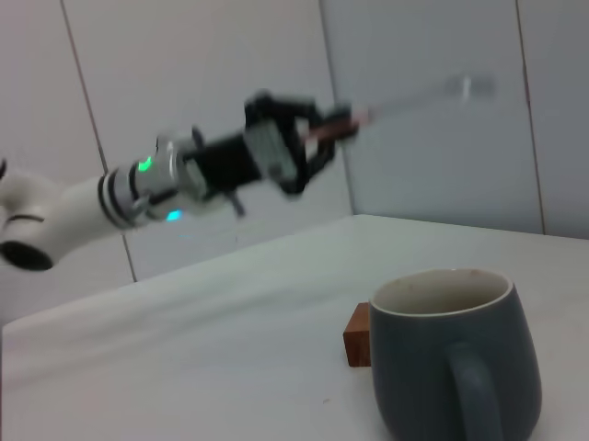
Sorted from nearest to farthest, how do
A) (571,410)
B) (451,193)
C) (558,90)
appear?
(571,410)
(558,90)
(451,193)

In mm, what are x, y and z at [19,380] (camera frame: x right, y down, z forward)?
(-276, 157, 552)

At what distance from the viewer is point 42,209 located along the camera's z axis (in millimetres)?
574

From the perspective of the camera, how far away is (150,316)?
0.674 m

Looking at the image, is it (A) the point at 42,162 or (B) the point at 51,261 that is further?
(A) the point at 42,162

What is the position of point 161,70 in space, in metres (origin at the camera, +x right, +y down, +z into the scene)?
(-0.209, -0.228, 0.840)

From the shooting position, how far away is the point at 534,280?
0.556m

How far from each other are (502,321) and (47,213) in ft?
1.523

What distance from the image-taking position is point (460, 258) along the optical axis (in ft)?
2.206

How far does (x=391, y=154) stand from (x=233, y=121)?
26.8 cm

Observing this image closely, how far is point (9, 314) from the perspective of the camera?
2.541ft

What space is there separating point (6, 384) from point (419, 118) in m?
0.653

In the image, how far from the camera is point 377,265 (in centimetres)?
70.6

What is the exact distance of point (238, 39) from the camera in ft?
2.940

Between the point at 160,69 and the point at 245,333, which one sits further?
the point at 160,69

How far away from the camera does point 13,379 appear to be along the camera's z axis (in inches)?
21.99

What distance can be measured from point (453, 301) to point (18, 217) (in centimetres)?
44.5

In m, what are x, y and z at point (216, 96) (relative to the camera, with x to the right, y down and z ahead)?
(-0.133, -0.199, 0.888)

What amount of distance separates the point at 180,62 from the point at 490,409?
2.406 feet

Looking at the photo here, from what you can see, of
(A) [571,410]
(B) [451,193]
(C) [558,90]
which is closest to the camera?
(A) [571,410]

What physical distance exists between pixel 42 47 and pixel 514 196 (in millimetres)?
676

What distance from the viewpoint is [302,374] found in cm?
44.9

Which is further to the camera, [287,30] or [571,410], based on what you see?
[287,30]
